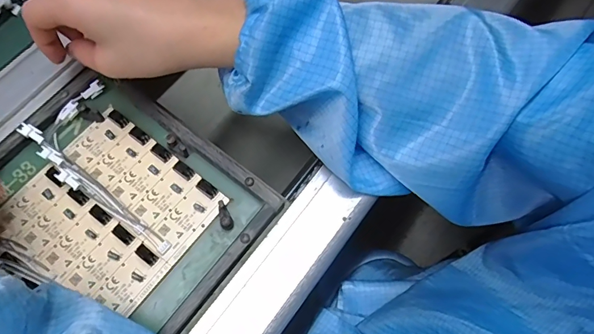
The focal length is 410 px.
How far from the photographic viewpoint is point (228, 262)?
11.19 inches

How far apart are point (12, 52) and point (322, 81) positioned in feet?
0.920

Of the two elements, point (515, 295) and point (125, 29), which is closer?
point (125, 29)

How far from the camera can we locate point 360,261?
50.7 cm

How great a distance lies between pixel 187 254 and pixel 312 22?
0.183m

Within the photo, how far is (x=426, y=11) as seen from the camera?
0.282m

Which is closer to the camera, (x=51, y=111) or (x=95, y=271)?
(x=95, y=271)

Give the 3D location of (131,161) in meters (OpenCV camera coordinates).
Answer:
(-0.132, -0.005, 0.314)

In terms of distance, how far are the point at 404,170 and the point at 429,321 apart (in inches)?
4.62

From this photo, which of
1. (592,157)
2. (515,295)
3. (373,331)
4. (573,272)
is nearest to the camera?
(592,157)

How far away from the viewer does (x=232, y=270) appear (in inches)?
11.39

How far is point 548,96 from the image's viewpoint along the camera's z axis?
26.1 centimetres

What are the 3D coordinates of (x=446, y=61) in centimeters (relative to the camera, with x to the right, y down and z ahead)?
(9.7, -6.9, 27.4)

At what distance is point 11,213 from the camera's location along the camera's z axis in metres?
0.291

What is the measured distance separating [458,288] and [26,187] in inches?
14.05

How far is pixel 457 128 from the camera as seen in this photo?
0.278 metres

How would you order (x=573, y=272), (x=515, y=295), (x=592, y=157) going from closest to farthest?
1. (x=592, y=157)
2. (x=573, y=272)
3. (x=515, y=295)

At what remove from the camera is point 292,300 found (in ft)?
0.910

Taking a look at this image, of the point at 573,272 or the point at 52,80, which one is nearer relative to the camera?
the point at 573,272

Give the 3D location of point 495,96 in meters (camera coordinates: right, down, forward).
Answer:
(0.122, -0.043, 0.261)

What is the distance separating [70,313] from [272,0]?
0.224 metres

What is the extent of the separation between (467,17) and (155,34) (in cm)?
20.2

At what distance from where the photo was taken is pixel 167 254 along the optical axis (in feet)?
0.949
